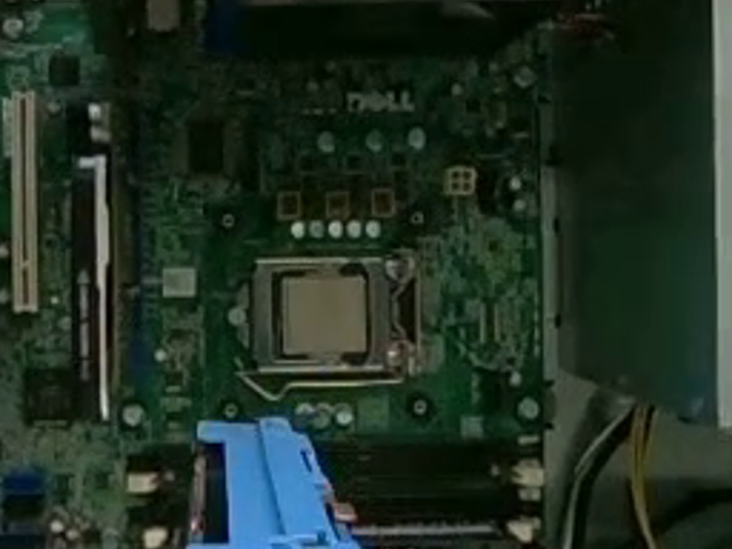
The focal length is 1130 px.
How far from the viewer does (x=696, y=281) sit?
1.106 feet

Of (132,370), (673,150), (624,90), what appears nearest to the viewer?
(673,150)

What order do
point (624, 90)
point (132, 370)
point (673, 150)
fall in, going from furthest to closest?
point (132, 370), point (624, 90), point (673, 150)

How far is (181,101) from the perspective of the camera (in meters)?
0.44

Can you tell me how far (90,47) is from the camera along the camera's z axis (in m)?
0.43

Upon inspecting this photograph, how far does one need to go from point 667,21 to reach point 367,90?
0.13 metres

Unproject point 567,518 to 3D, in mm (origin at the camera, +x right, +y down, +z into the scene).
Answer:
(77, 96, 459)

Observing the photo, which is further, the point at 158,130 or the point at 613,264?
the point at 158,130

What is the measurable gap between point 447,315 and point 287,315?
0.209ft

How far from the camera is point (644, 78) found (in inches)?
14.59

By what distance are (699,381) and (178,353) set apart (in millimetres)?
197

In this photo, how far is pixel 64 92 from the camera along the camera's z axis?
1.421 feet

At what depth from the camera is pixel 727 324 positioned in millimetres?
323

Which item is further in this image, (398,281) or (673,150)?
(398,281)

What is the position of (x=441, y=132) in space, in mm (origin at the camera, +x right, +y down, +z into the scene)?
(29, -56, 453)

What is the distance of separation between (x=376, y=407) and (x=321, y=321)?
0.134 ft

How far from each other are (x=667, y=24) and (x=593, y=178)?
84 mm

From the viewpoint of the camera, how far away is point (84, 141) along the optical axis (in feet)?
1.41

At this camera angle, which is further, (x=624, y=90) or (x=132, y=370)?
(x=132, y=370)

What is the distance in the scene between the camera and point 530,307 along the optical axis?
0.46 m

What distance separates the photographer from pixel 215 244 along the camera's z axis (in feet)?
1.45

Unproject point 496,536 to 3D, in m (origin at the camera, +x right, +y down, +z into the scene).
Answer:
(0.049, 0.101, 0.451)

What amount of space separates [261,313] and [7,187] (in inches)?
4.37
